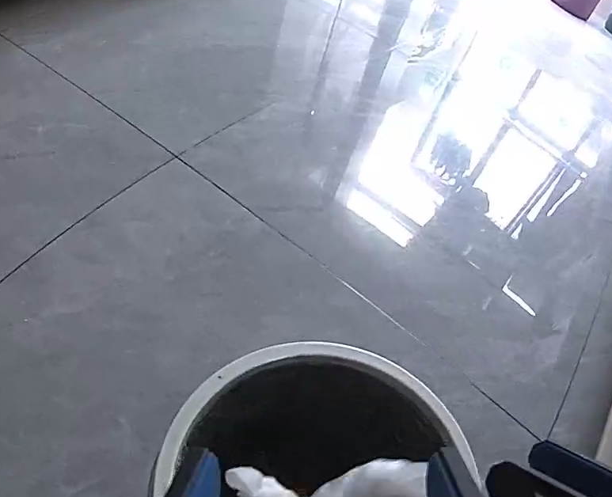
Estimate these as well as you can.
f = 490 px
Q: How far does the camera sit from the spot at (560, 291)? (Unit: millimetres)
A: About 884 mm.
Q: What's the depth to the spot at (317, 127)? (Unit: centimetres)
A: About 100.1 cm.
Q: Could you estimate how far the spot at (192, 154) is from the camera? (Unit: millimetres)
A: The depth is 873 mm.
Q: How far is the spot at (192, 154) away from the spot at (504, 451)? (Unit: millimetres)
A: Just about 734 mm.
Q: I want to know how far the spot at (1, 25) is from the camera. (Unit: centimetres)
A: The camera is 107.2 cm from the spot at (1, 25).
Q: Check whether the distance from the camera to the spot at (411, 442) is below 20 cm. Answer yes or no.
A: No
